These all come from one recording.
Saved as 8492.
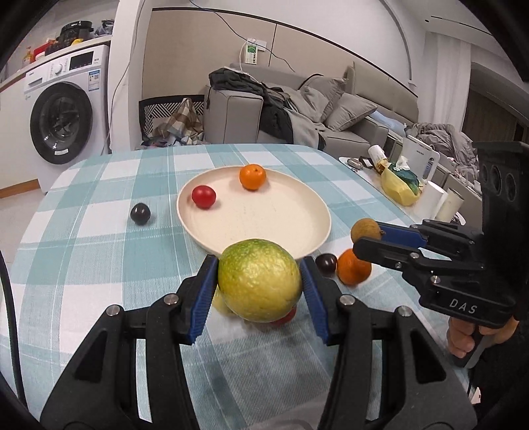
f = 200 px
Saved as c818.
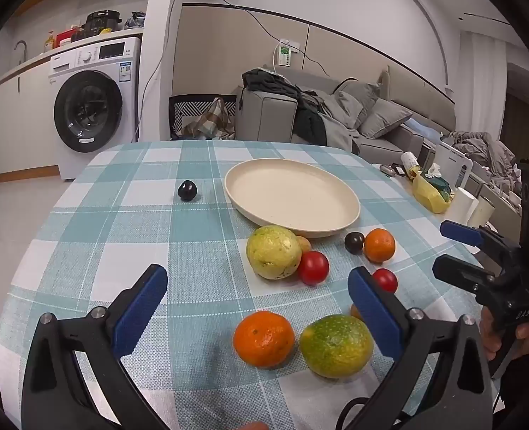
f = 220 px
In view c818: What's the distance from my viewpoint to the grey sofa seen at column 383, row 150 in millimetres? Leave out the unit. 1460
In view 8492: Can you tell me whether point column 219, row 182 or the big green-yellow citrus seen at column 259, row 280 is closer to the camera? big green-yellow citrus seen at column 259, row 280
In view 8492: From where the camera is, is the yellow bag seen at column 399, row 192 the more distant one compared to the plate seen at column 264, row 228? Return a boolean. True
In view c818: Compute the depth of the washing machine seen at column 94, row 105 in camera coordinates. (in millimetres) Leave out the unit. 911
